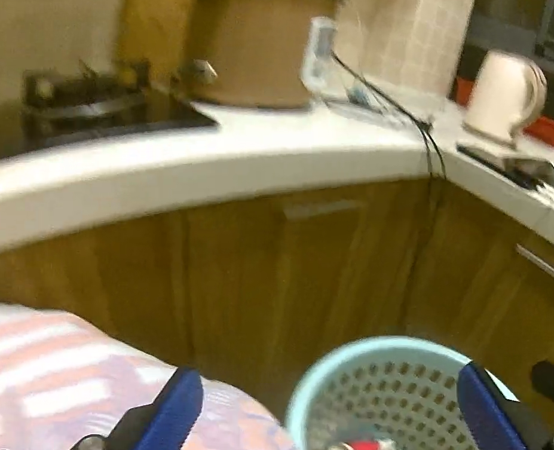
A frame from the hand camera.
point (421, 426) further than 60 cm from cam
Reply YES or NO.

NO.

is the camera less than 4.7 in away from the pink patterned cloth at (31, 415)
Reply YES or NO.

NO.

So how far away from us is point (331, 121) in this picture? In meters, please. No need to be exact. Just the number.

0.59

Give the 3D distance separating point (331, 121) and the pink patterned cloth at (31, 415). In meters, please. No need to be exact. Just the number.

0.56

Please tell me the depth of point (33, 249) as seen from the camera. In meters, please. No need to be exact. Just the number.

0.30

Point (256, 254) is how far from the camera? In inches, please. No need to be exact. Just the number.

19

